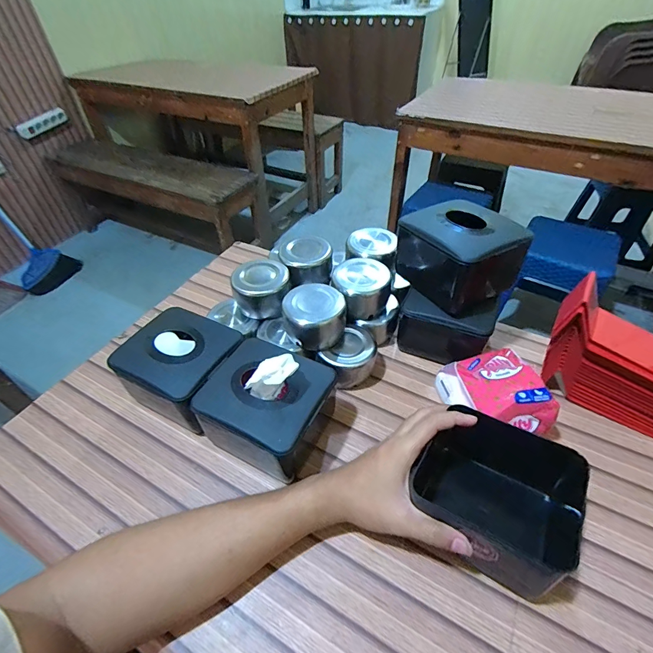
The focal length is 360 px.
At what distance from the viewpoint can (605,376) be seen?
0.429 m

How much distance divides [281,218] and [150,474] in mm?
1821

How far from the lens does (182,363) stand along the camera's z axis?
414 millimetres

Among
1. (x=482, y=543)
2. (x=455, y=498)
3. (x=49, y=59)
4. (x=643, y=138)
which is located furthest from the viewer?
(x=49, y=59)

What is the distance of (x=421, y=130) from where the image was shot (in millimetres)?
1313

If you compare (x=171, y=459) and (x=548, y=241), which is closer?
(x=171, y=459)

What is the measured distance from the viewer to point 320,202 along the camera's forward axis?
2.301m

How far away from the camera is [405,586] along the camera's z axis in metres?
0.336

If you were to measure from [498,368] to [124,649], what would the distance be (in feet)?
1.440

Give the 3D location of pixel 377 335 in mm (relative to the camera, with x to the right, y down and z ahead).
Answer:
(74, 12, 530)

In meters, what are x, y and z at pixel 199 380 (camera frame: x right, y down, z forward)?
(-0.142, 0.060, 0.404)

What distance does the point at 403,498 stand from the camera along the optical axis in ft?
1.084

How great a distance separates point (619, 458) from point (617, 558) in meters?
0.113

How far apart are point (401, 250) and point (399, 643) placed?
1.455 feet

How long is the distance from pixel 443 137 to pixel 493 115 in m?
0.209

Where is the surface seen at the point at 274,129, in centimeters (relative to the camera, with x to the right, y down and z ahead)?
(-33.4, -124.9, 232.1)

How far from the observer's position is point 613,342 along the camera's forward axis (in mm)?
408

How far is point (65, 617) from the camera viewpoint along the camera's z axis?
10.35 inches

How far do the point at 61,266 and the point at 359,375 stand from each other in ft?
7.070

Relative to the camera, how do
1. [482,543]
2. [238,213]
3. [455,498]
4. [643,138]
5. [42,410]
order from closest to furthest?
[482,543] → [455,498] → [42,410] → [643,138] → [238,213]

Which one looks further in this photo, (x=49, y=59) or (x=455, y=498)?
(x=49, y=59)

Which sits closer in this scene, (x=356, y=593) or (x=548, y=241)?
(x=356, y=593)

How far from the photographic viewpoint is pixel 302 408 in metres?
0.374
